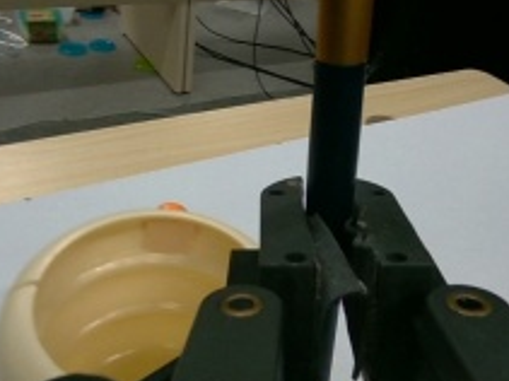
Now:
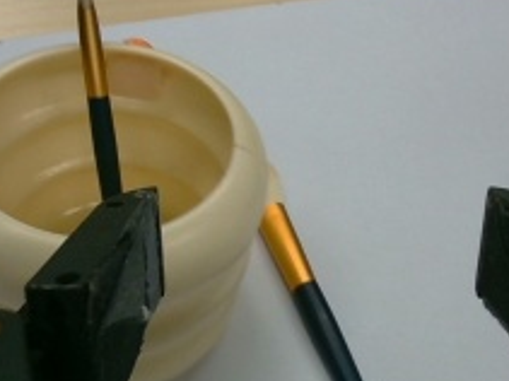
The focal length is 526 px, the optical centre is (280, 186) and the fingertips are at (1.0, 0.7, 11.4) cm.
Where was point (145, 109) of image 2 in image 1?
[178, 262]
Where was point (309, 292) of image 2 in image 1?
out of view
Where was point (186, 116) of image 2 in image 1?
[213, 266]
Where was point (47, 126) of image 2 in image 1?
[91, 285]
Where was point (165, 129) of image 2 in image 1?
[194, 277]
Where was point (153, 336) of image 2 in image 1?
out of view
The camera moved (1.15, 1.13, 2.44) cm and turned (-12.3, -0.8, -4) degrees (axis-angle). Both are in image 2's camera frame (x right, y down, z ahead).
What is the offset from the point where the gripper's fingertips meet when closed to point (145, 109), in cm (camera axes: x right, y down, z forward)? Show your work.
In image 1: (178, 262)
Lens distortion: small
Without the rotation = (178, 262) rotated by (12.3, 0.8, 4) degrees = (185, 142)
Parallax in x = 185 - 145 = 40 px
Pixels from centre = 185 - 280 = -95 px
Depth = (focal length · move right - pixels from centre · move ahead) / parallax = (526 · 1.15 - (-95) · 2.44) / 40 = (604.9 - (-231.8)) / 40 = 836.7 / 40 = 20.9 cm
Right of the camera = (x - centre x) · depth / focal length = (145 - 280) · 20.9 / 526 = -5.4 cm
Down from the camera = (y - centre y) · depth / focal length = (109 - 186) · 20.9 / 526 = -3.1 cm
From the fingertips = (right, down, depth) - fingertips = (-5.4, -3.1, 20.9) - (1.0, 0.7, 11.4) = (-6.4, -3.8, 9.5) cm
Is that point where the fingertips would close? no
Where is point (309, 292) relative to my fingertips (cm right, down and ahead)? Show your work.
In image 1: out of view, so can't triangulate
Depth ≈ 23.8 cm
Right of the camera = (x - centre x) · depth / focal length = (309 - 280) · 23.8 / 526 = 1.3 cm
Down from the camera = (y - centre y) · depth / focal length = (292 - 186) · 23.8 / 526 = 4.8 cm
From the fingertips = (right, down, depth) - fingertips = (1.3, 4.8, 23.8) - (1.0, 0.7, 11.4) = (0.3, 4.1, 12.4) cm
Is that point where the fingertips would close? no
